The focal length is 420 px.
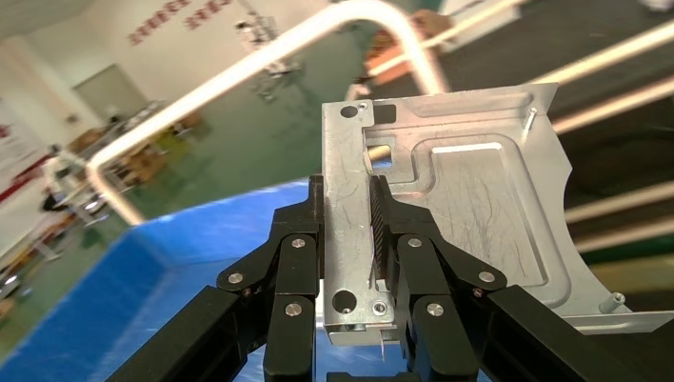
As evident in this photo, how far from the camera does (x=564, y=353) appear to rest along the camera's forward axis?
0.273 feet

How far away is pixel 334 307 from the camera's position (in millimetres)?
140

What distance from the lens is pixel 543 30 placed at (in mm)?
1217

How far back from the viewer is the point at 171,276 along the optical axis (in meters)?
0.580

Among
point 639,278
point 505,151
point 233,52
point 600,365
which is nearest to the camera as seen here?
point 600,365

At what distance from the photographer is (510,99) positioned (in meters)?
0.214

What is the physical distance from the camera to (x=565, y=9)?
4.070 feet

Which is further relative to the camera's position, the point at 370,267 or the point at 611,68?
the point at 611,68

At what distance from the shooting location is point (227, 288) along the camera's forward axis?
10.4 cm

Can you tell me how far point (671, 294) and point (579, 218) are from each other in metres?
0.659

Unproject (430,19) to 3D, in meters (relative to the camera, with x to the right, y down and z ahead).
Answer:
(0.372, -0.683, 1.653)

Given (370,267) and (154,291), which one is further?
(154,291)

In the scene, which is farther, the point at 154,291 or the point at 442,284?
the point at 154,291

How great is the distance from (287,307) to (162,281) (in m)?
0.547

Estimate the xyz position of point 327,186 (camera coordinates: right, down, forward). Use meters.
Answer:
(-0.004, -0.002, 0.172)

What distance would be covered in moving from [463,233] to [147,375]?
5.67 inches

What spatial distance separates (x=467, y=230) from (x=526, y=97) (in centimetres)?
8.1

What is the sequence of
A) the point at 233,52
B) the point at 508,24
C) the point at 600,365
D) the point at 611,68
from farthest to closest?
the point at 233,52, the point at 508,24, the point at 611,68, the point at 600,365

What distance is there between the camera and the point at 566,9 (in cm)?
124.1

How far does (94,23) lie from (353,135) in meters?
6.453

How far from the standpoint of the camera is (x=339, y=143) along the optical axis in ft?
0.617

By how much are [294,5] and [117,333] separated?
15.558 ft

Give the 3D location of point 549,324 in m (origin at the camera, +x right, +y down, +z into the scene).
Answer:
(0.046, 0.029, 0.091)
